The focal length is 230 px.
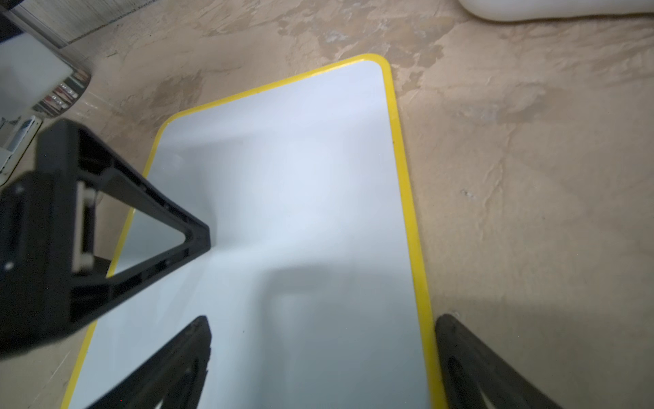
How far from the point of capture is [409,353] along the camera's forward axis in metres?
0.101

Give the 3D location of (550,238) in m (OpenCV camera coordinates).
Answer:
(0.101, 0.015, 0.101)

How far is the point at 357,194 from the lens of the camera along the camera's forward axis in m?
0.138

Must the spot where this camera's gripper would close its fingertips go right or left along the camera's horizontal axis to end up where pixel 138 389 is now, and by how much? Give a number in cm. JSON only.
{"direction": "left", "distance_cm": 5.0}

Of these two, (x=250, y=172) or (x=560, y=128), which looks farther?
(x=250, y=172)

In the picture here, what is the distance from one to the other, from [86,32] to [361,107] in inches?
26.16

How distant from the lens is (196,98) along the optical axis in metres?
0.231

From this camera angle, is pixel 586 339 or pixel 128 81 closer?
pixel 586 339

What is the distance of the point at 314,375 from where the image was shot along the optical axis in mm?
110

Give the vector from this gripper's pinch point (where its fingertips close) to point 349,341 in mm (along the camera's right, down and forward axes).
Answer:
(12, 12, 15)

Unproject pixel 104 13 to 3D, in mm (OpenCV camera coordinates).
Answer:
(-428, -344, 447)

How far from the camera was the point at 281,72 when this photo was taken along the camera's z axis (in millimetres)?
204

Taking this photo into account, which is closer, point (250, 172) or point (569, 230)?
point (569, 230)

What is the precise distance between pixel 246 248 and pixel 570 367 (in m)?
0.157

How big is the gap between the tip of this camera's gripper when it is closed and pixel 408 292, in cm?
4.4

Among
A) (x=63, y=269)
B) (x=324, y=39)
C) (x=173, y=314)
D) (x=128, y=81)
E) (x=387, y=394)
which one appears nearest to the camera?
(x=63, y=269)

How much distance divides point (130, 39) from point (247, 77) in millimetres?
296

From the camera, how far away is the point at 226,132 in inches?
7.73

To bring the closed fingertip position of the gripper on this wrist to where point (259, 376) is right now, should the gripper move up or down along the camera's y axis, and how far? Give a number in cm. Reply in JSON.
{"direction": "down", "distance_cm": 3.2}

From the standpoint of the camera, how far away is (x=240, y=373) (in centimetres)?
12.0

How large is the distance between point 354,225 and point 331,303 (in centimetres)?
4.1

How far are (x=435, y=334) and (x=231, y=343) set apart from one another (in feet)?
0.345

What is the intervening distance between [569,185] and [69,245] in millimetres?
200

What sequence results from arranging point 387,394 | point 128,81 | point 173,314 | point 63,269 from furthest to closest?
point 128,81 > point 173,314 > point 387,394 > point 63,269

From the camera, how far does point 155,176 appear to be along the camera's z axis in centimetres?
20.4

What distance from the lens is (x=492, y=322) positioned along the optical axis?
0.317ft

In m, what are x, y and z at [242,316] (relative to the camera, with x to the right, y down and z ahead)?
(-0.047, 0.061, 0.131)
